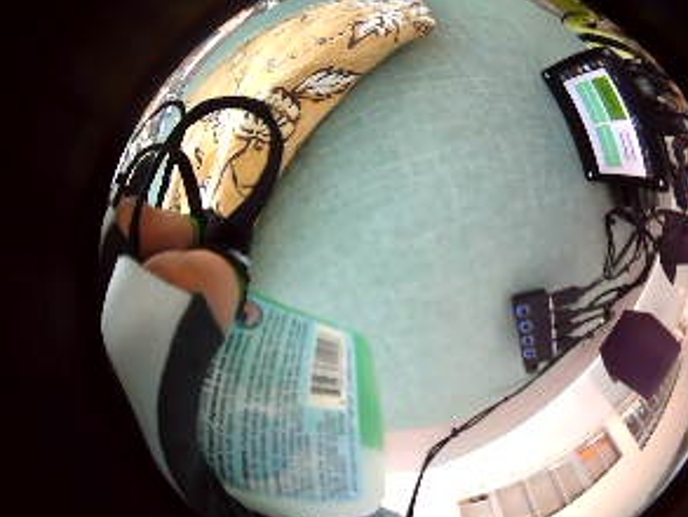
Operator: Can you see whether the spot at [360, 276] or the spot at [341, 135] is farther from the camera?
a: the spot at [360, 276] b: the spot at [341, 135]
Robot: a
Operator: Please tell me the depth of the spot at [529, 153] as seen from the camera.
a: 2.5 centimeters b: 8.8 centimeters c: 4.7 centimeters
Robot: b
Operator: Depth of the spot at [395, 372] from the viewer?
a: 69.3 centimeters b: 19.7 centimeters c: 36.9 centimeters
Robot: b
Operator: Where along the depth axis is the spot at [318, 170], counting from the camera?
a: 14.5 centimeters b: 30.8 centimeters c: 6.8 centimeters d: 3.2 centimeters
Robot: a
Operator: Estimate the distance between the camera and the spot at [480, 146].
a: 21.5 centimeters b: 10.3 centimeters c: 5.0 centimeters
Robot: b
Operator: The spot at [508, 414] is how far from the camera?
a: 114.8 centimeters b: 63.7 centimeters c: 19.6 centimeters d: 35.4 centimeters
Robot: c
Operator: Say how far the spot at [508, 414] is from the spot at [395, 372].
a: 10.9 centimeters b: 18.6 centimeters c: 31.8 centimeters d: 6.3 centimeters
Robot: c
